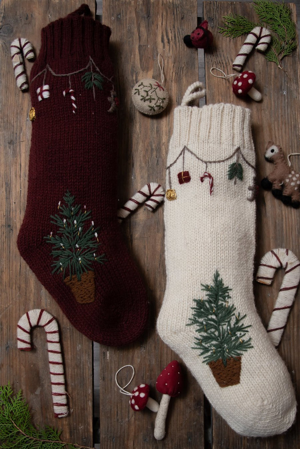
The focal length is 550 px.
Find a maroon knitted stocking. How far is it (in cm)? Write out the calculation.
Pixel: (79, 185)
Edge pixels: (63, 18), (93, 339)
Span in the image = sqrt((93 - 63)^2 + (339 - 18)^2) = 322 px
True span: about 50.2 cm
Distance = focal length * true span / span in the image = 550 * 50.2 / 322 = 85.7 cm
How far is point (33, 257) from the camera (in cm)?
86.6
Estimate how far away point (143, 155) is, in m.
0.927
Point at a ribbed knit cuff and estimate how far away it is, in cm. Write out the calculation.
Pixel: (212, 132)
Edge pixels: (174, 131), (251, 133)
Span in the image = sqrt((251 - 174)^2 + (133 - 131)^2) = 77 px
True span: about 12.1 cm
Distance = focal length * true span / span in the image = 550 * 12.1 / 77 = 86.4 cm
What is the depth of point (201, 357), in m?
0.824
